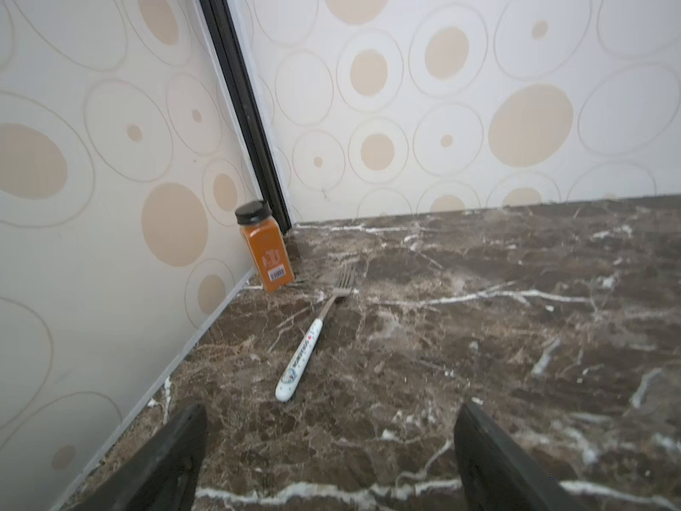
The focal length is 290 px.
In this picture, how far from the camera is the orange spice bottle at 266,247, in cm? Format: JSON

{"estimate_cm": 35.0}

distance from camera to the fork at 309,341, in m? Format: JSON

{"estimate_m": 0.274}

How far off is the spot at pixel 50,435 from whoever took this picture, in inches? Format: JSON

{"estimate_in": 9.8}

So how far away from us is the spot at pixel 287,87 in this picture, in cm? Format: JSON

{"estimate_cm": 48.7}

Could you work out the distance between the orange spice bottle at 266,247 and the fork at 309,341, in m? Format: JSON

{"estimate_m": 0.130}

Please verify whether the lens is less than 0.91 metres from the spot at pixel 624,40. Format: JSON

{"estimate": true}

